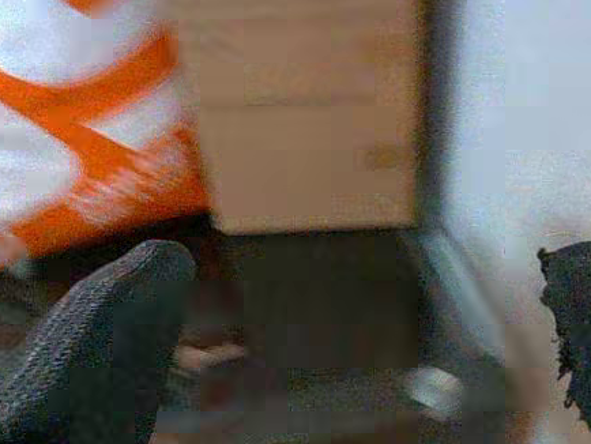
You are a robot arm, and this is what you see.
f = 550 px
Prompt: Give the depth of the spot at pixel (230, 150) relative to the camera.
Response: 42.7 cm

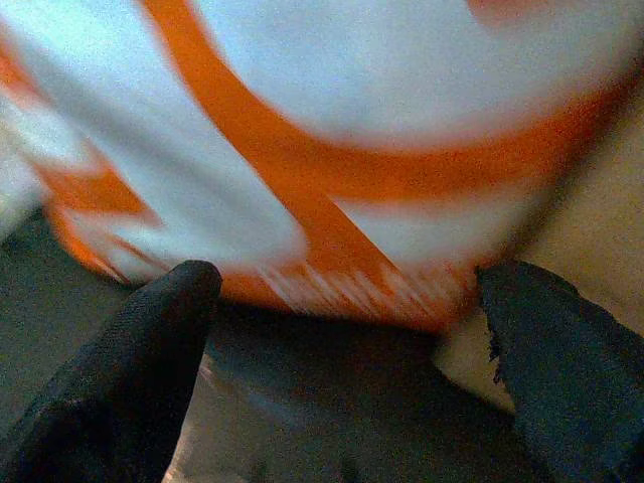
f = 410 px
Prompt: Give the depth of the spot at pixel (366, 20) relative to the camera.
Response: 10.7 cm

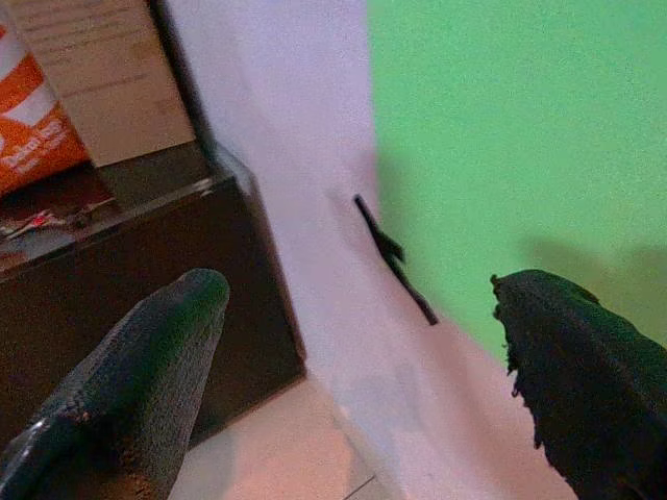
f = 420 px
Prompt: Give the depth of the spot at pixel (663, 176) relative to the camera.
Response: 13.4 cm

